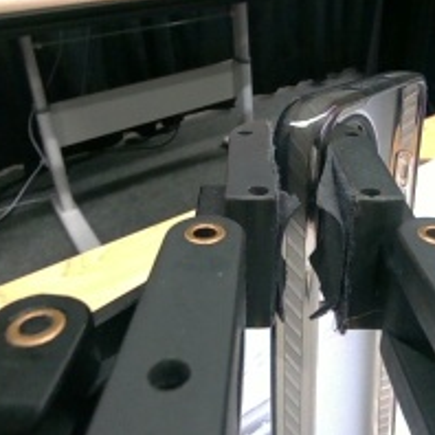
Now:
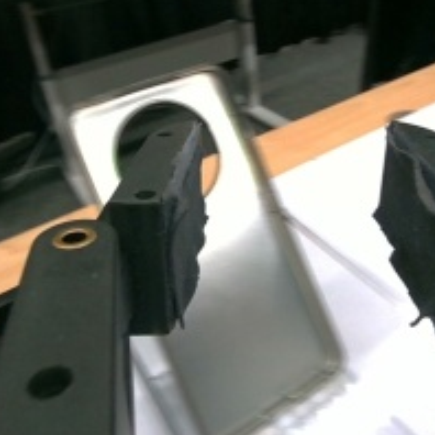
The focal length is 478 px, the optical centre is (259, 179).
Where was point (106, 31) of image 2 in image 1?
[104, 67]
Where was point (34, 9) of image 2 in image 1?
[33, 43]
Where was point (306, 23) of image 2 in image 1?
[302, 65]
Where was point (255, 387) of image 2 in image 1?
out of view
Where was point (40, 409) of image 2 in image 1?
on the gripper
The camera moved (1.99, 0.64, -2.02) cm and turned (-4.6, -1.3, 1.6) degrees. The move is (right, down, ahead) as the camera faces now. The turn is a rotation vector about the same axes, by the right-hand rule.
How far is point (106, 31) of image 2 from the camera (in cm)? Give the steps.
Same point in image 1: (104, 67)
Lens distortion: small
With the camera's turn undone = (104, 67) rotated by (4.6, 1.3, -1.6) degrees = (109, 31)
Shift in x = 109 − 106 = 3 px, too small to triangulate
Depth ≈ 185.2 cm
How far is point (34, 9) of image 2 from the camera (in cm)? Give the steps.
Same point in image 1: (33, 43)
Lens distortion: small
With the camera's turn undone = (33, 43) rotated by (4.6, 1.3, -1.6) degrees = (36, 9)
Shift in x = 36 − 34 = 2 px, too small to triangulate
Depth ≈ 137.6 cm
